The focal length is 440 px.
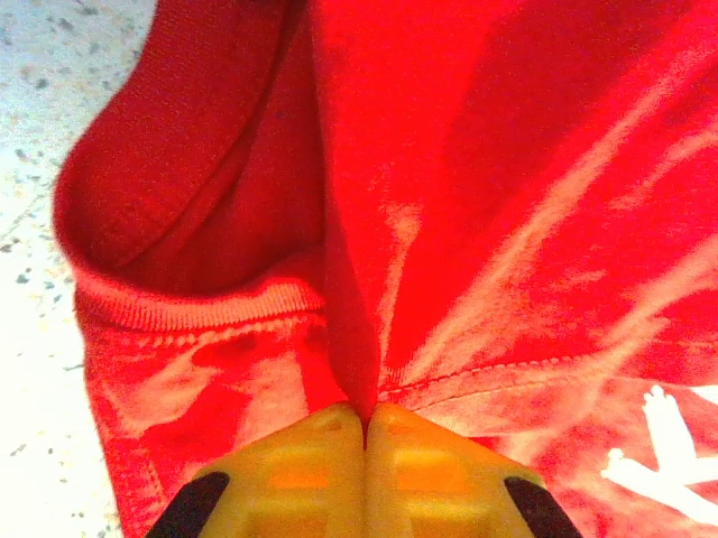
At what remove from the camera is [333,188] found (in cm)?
9.9

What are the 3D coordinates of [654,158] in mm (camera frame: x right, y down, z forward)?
(75, -28, 109)

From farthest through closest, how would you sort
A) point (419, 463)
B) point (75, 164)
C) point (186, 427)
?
1. point (186, 427)
2. point (75, 164)
3. point (419, 463)

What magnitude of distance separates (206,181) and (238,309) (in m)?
0.03

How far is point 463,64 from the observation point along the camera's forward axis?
3.84 inches

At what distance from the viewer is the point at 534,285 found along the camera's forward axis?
11.7cm

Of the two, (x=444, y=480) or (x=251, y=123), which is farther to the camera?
(x=251, y=123)

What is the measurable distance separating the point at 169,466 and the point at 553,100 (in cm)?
13.6

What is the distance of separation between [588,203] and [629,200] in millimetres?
11

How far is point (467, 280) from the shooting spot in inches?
4.28

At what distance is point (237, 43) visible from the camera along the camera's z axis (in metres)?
0.09

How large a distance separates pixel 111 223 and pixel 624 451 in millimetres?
163

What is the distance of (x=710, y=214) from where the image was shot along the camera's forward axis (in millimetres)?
113

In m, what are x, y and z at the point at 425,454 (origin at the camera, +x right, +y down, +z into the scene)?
(0.011, 0.030, 0.070)

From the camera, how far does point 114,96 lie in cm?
9.4

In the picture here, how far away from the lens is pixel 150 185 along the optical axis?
0.10 meters

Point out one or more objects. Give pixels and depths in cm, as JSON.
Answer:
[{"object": "red t-shirt", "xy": [505, 169], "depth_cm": 10.5}, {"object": "ribbed collar", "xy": [191, 304], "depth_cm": 10.0}]

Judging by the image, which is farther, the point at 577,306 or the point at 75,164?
the point at 577,306
